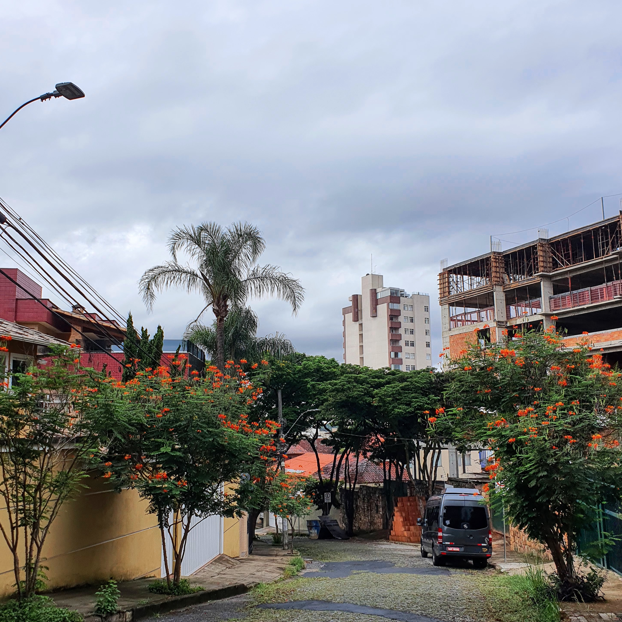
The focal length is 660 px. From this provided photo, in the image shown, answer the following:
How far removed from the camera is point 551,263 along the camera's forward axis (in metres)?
42.3

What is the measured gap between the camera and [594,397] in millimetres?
11619

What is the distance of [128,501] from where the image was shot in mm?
14780

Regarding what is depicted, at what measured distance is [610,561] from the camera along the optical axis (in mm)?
14420

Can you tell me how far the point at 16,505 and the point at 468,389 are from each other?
322 inches

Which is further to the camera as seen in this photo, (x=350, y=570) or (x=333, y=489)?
(x=333, y=489)

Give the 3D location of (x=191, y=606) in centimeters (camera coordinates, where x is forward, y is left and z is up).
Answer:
(1302, 235, -583)

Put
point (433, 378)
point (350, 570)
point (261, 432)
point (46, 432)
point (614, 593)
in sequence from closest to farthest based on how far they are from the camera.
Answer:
point (46, 432) → point (614, 593) → point (261, 432) → point (350, 570) → point (433, 378)

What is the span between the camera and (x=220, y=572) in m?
18.7

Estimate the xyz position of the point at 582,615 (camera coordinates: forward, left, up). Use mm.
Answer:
(9955, -4091, -4589)

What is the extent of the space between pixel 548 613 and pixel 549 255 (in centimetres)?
3494

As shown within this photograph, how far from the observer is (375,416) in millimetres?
36171

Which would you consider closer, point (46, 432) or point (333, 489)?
point (46, 432)

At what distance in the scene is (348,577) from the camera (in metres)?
17.6

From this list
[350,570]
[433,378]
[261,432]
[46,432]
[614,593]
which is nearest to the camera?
[46,432]

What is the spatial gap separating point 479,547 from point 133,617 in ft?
42.2

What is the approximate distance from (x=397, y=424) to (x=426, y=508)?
1112 cm

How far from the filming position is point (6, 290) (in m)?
30.1

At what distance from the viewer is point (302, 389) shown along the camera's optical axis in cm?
3627

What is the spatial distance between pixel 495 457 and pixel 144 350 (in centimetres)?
1308

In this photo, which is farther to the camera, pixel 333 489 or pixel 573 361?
pixel 333 489

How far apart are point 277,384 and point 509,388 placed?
937 inches

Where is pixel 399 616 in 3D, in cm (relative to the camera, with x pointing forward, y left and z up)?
(1075, -144, -498)
